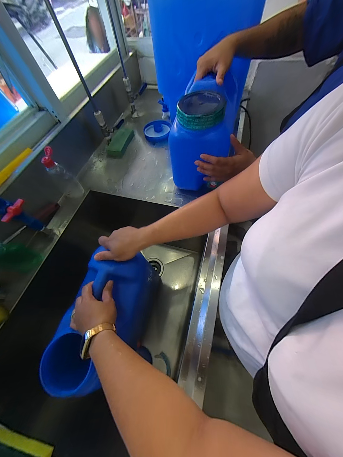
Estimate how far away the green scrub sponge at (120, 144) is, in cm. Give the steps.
Opposite edges: (128, 127), (111, 157)
Physical size ~ 15.1 cm
Size in the image = sqrt((128 - 111)**2 + (157 - 127)**2) = 34 px
Focal length ~ 160 px
Distance = focal length * physical size / size in the image = 160 * 15.1 / 34 = 71.1 cm
